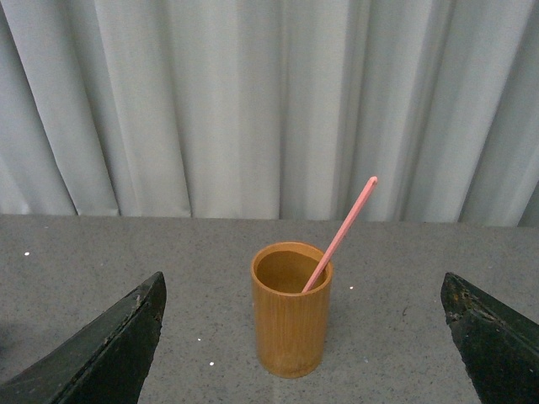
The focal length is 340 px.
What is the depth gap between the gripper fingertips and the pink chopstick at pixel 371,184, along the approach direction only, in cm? About 18 centimeters.
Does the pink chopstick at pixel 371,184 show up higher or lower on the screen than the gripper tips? The pink chopstick at pixel 371,184 is higher in the image.
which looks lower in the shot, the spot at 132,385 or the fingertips The spot at 132,385 is lower in the shot.
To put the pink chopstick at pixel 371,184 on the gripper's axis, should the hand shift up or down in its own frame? Shift down.
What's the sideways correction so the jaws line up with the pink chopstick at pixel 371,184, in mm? Around 78 millimeters right.
